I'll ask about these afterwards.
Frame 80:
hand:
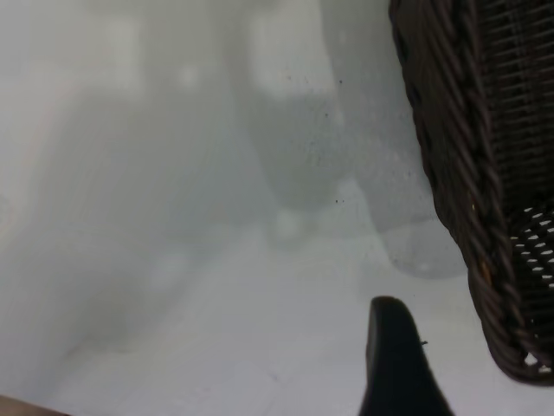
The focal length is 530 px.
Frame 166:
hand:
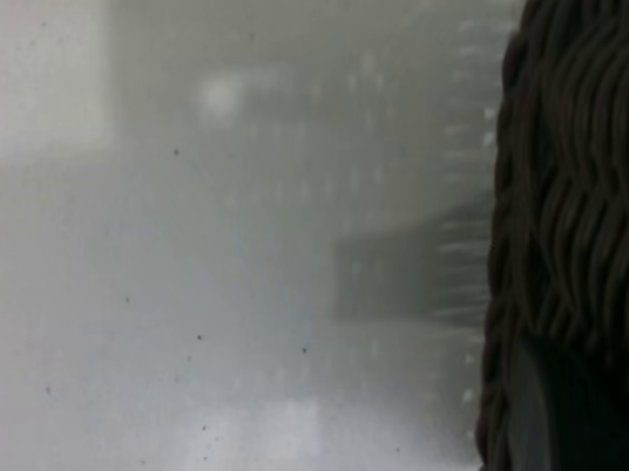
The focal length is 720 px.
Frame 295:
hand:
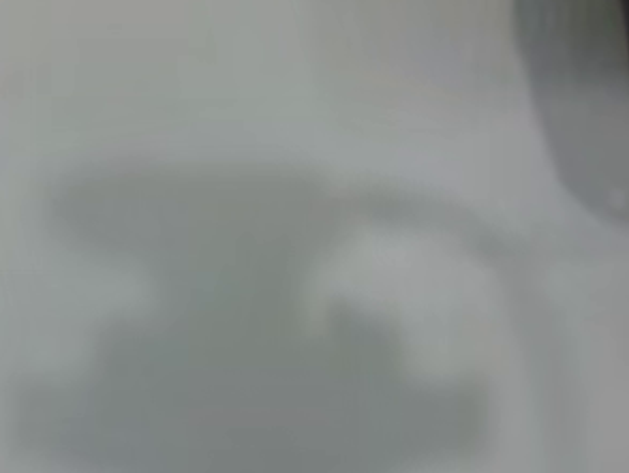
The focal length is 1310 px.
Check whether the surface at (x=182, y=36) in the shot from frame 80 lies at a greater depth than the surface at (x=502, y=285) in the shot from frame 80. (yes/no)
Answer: yes
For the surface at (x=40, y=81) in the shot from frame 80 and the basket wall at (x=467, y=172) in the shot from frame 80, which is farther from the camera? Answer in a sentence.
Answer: Of the surface at (x=40, y=81) in the shot from frame 80 and the basket wall at (x=467, y=172) in the shot from frame 80, the more remote from the camera is the surface at (x=40, y=81) in the shot from frame 80.
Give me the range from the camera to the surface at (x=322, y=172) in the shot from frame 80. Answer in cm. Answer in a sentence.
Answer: The distance from the camera to the surface at (x=322, y=172) in the shot from frame 80 is 28.1 cm.
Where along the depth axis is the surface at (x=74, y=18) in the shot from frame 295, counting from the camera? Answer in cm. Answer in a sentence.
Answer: The estimated depth of the surface at (x=74, y=18) in the shot from frame 295 from the camera is 46.9 cm.
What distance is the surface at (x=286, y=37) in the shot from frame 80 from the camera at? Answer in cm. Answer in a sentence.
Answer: The camera's distance to the surface at (x=286, y=37) in the shot from frame 80 comes out to 25.8 cm.
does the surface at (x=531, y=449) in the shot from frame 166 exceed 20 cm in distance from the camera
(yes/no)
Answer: no
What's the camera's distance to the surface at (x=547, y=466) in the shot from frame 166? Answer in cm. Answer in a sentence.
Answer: Measured from the camera, the surface at (x=547, y=466) in the shot from frame 166 is 8.6 cm away.
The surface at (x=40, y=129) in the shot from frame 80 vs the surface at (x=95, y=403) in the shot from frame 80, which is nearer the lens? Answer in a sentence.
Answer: In the comparison between the surface at (x=40, y=129) in the shot from frame 80 and the surface at (x=95, y=403) in the shot from frame 80, the closer to the camera is the surface at (x=40, y=129) in the shot from frame 80.
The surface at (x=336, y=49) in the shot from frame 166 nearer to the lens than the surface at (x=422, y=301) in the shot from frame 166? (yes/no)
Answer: yes
